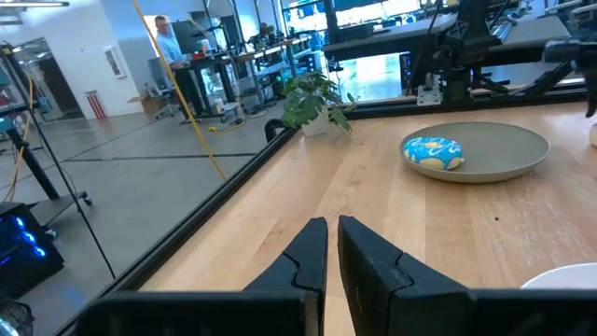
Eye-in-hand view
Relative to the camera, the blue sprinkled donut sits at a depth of 42.7 cm.
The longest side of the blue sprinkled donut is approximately 8.7 cm.
